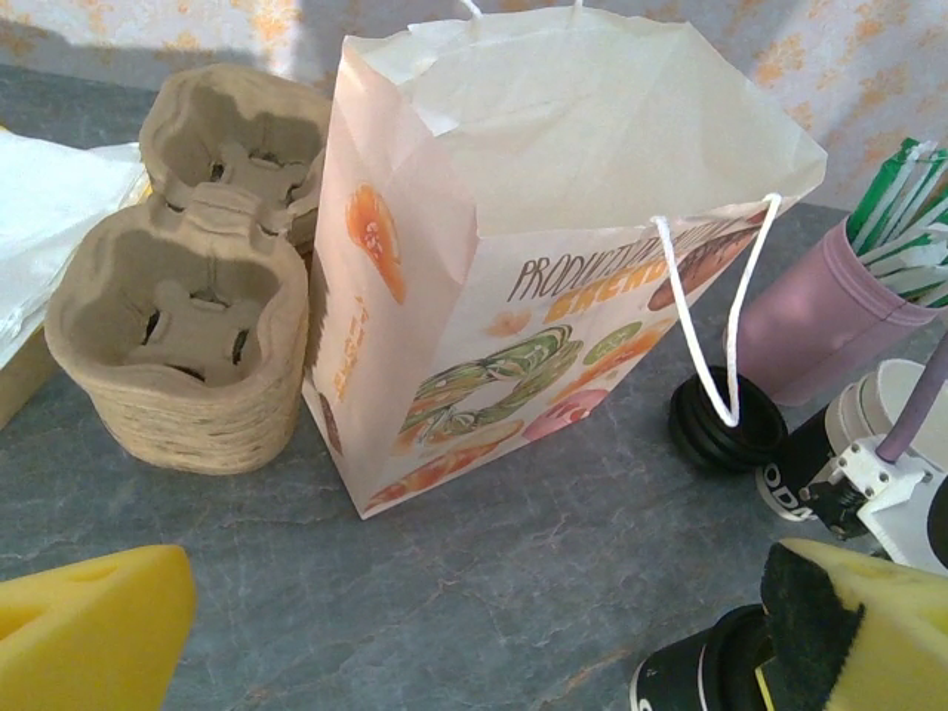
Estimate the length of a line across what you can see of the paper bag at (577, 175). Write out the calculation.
Real size ≈ 24.6 cm
Edges: (324, 294), (760, 90)
Size in pixels = √((760 − 324)² + (294 − 90)²) = 481 px
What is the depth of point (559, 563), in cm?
41.5
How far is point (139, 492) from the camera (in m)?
0.36
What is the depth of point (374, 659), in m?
0.35
